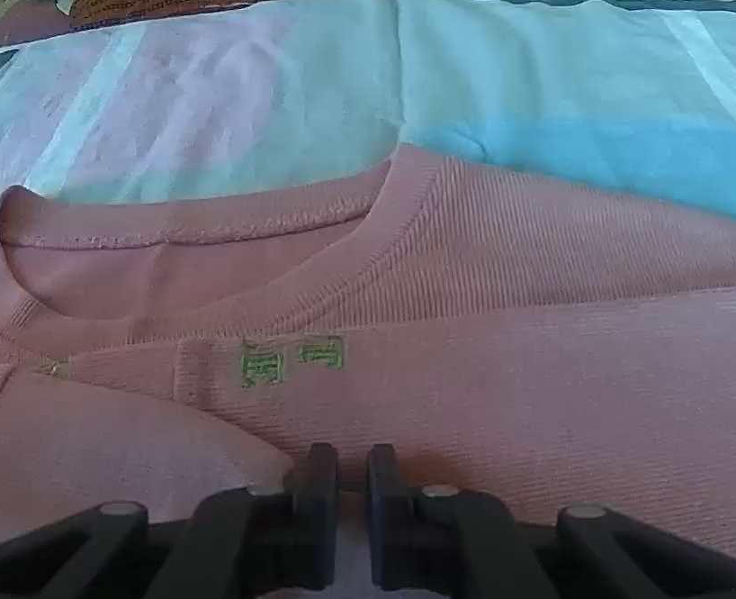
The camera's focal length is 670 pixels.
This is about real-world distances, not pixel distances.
**I'd like to know the distance between the point at (x=575, y=221) and the point at (x=700, y=521).**
4 in

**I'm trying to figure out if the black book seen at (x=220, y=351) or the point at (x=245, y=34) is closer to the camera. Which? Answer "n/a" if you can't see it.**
n/a

**Give a pixel on the pink knitted sweater, and its distance along the optical axis in inches. Answer "n/a" if you can't see it.**
(x=552, y=389), 7 in

**From where this photo was taken, how far away is the point at (x=364, y=329)?**
8 in

